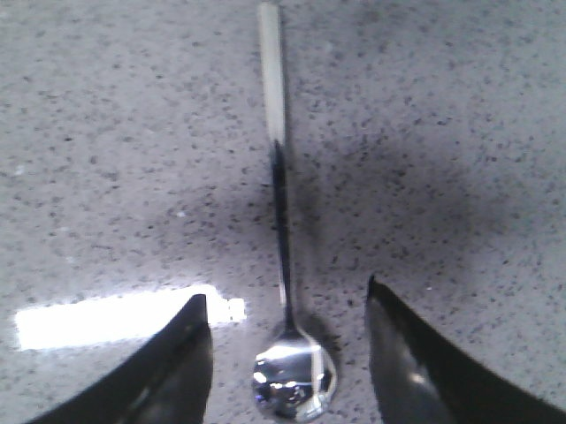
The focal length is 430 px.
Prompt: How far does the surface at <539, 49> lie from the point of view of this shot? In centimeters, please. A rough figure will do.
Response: about 19 cm

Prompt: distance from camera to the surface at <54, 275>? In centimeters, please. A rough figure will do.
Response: about 19 cm

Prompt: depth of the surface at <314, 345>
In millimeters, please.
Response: about 194 mm

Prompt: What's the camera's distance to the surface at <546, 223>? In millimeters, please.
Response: about 196 mm

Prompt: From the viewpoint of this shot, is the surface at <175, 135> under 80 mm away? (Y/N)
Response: N

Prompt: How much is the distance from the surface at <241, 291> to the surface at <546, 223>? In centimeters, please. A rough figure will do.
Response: about 14 cm

